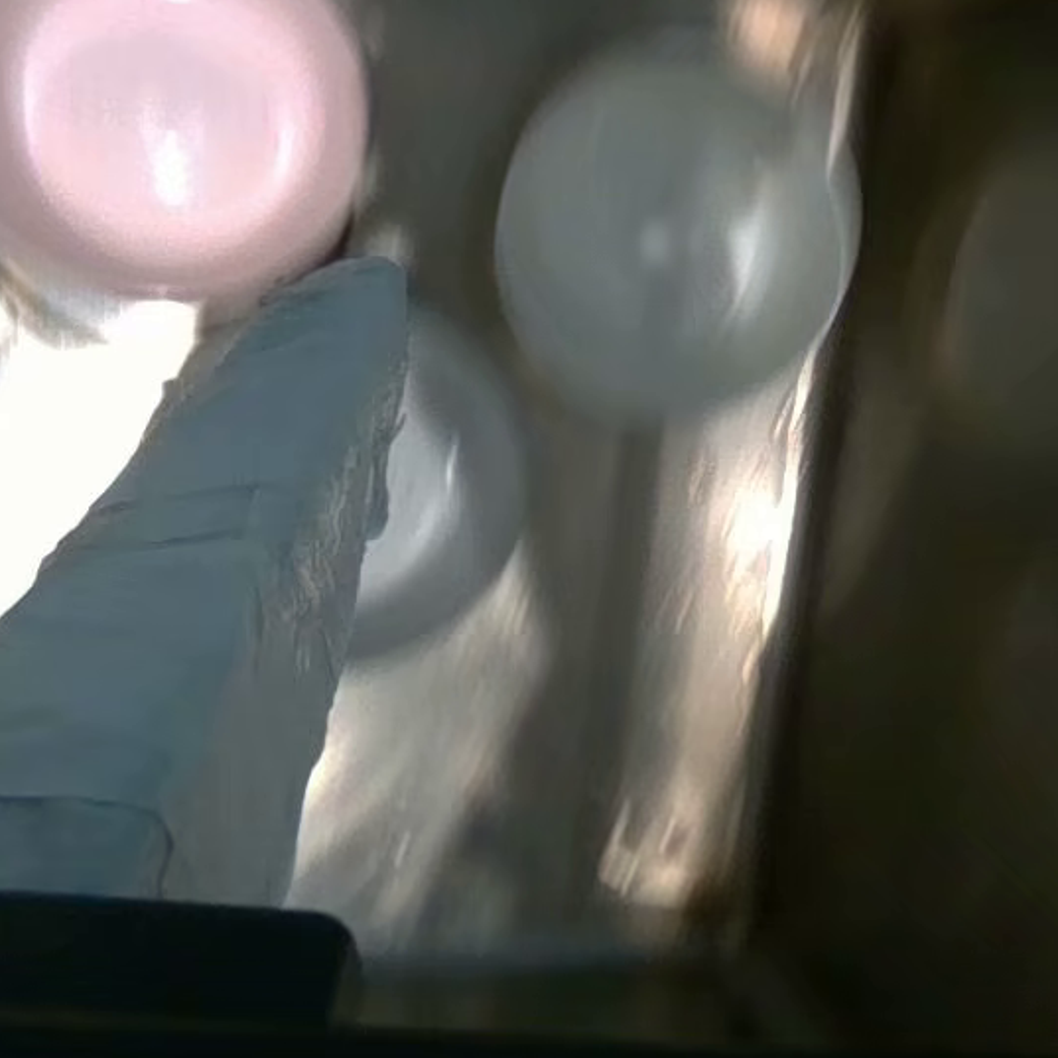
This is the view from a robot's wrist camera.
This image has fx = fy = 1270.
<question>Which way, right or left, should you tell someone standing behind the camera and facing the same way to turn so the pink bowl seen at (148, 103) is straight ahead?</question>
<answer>Left</answer>
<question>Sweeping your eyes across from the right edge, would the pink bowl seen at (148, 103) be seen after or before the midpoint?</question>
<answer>After</answer>
